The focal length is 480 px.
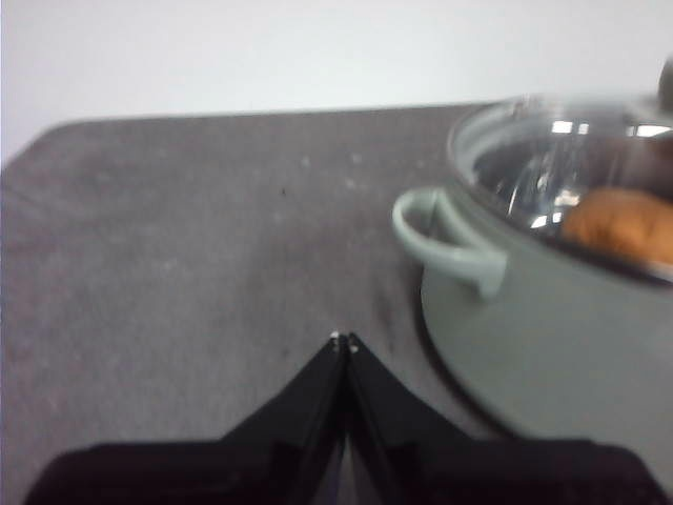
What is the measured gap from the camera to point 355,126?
692mm

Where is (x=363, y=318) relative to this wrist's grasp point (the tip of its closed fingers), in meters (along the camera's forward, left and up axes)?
(0.223, -0.014, -0.022)

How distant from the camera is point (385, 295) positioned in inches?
14.87

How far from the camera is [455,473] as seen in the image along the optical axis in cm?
5.3

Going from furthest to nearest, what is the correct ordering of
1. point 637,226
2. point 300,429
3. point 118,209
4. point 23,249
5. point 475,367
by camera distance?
point 118,209, point 23,249, point 637,226, point 475,367, point 300,429

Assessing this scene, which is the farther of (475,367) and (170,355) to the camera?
(170,355)

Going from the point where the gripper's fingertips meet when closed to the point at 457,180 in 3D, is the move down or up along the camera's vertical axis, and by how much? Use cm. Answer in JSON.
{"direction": "up", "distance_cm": 6.5}

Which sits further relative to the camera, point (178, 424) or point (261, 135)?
point (261, 135)

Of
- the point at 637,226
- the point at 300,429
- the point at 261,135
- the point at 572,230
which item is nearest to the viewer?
the point at 300,429

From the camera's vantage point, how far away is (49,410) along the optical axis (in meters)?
0.29

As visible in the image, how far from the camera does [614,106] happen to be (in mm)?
346

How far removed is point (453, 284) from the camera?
0.26m

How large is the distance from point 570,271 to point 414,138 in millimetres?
485

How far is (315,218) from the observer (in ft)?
1.56

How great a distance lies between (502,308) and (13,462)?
0.27 m

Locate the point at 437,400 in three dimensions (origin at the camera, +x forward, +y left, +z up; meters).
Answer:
(0.292, -0.057, -0.090)

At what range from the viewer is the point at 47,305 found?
370 millimetres

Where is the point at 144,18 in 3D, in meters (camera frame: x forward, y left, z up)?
(0.665, 0.277, 0.326)

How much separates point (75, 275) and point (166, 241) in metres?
0.08

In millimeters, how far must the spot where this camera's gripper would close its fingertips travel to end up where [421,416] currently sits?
48

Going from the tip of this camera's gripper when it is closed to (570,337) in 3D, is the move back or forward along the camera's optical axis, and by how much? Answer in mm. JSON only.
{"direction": "forward", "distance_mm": 72}

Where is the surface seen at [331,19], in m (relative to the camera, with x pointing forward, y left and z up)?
(0.695, 0.018, 0.339)

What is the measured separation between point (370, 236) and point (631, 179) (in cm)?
21.4

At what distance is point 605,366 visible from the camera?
0.650ft

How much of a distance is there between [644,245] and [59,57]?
2.468ft

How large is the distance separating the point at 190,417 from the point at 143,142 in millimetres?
475

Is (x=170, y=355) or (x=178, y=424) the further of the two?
(x=170, y=355)
